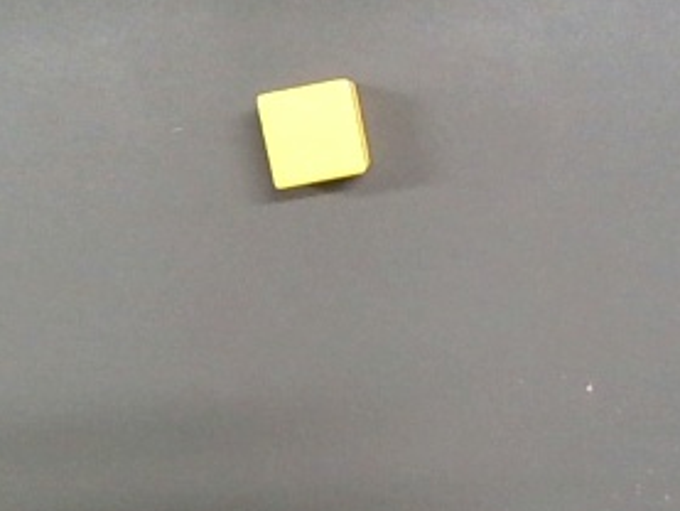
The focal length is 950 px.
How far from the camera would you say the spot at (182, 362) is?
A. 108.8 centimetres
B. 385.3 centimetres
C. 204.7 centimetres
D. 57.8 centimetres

D

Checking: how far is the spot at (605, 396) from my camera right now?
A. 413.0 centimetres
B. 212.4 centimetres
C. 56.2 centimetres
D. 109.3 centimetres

C

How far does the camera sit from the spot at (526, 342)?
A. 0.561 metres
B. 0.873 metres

A

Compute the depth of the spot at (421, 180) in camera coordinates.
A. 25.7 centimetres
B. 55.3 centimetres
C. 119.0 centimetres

B

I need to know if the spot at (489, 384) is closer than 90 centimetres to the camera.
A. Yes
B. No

A

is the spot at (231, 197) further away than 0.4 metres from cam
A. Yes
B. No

A

